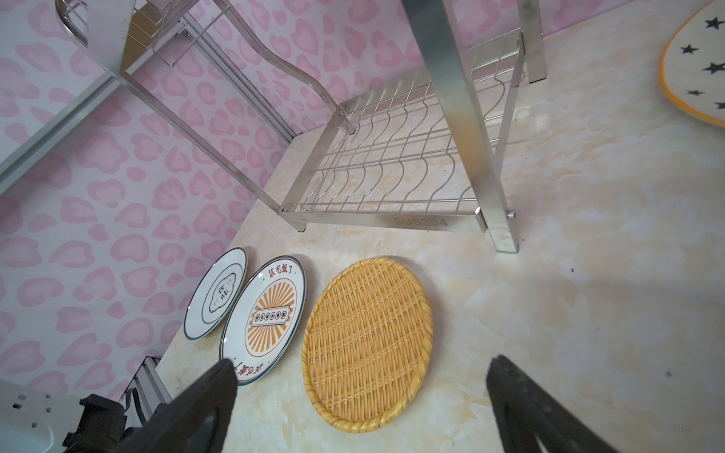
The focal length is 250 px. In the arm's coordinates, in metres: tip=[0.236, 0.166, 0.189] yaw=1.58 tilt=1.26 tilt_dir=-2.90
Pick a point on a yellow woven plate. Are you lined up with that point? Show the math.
Yellow woven plate: at (368, 332)
Going straight down, the gripper lands at: (489, 424)
Gap right in the image ≈ -0.108 m
Gap up in the image ≈ 0.088 m
Image right, in the arm's axes = (cos(yaw), sin(yaw)) = (cos(1.58), sin(1.58)) = (-0.009, 1.000)
Image up, in the arm's axes = (-sin(yaw), cos(yaw)) = (-1.000, -0.009)
Move = gap right × image right + gap up × image up = -0.108 × (-0.009, 1.000) + 0.088 × (-1.000, -0.009) = (-0.087, -0.109) m
Target = tip + move = (0.236, 0.166) + (-0.087, -0.109) = (0.149, 0.057) m
Length of the move = √((-0.087)² + (-0.109)²) = 0.139 m
Lined up (within 0.02 m)? 0.139 ≥ 0.02, so no
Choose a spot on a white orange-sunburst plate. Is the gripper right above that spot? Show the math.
White orange-sunburst plate: at (263, 319)
Going straight down, the gripper lands at: (489, 424)
Gap right in the image ≈ -0.328 m
Gap up in the image ≈ 0.154 m
Image right, in the arm's axes = (cos(yaw), sin(yaw)) = (cos(1.58), sin(1.58)) = (-0.009, 1.000)
Image up, in the arm's axes = (-sin(yaw), cos(yaw)) = (-1.000, -0.009)
Move = gap right × image right + gap up × image up = -0.328 × (-0.009, 1.000) + 0.154 × (-1.000, -0.009) = (-0.151, -0.329) m
Target = tip + move = (0.236, 0.166) + (-0.151, -0.329) = (0.085, -0.163) m
Length of the move = √((-0.151)² + (-0.329)²) = 0.362 m
Lined up (within 0.02 m)? 0.362 ≥ 0.02, so no
